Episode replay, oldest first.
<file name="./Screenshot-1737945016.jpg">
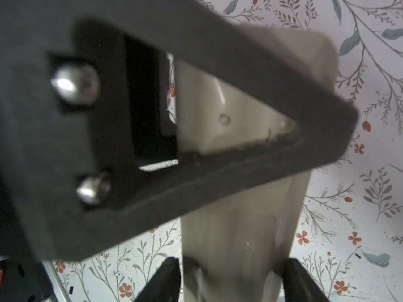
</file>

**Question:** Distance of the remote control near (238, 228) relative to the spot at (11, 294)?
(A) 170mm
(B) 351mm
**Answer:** B

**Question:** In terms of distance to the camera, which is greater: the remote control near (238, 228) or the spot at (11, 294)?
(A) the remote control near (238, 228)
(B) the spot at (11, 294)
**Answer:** B

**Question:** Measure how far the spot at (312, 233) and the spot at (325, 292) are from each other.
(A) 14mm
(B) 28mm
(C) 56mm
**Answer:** C

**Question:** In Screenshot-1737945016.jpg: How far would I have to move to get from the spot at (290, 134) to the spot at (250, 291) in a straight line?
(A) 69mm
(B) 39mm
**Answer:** A

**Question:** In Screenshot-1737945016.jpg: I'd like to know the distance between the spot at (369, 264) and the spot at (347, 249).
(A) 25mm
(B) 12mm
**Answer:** A

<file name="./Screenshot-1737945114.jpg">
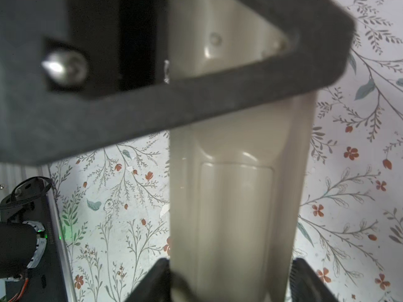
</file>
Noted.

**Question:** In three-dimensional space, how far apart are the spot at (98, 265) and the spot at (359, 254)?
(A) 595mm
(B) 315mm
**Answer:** B

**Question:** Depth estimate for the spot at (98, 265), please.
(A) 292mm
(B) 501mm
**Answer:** A

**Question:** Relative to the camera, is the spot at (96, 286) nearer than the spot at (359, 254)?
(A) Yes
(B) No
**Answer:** B

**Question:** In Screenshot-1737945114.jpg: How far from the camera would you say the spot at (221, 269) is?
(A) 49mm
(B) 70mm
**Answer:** B

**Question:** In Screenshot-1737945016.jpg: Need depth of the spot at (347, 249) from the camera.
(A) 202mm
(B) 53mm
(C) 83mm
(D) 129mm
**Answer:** A

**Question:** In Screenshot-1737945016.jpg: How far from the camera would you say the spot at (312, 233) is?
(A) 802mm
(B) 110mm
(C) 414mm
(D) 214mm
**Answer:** D

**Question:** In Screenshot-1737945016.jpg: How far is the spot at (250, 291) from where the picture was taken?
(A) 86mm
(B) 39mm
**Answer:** A

